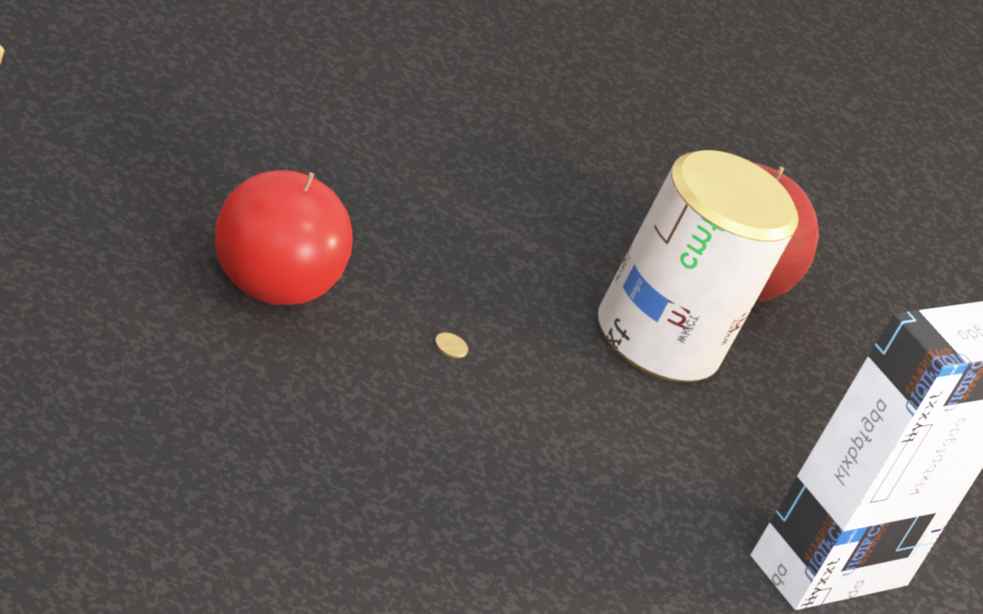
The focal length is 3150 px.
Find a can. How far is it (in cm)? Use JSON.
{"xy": [697, 265], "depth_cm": 167.2}
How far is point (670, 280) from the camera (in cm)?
168.2
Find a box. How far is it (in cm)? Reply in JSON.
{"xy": [885, 463], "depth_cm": 154.7}
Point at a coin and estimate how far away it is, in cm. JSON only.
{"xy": [451, 345], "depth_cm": 166.5}
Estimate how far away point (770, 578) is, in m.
1.616
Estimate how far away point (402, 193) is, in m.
1.763
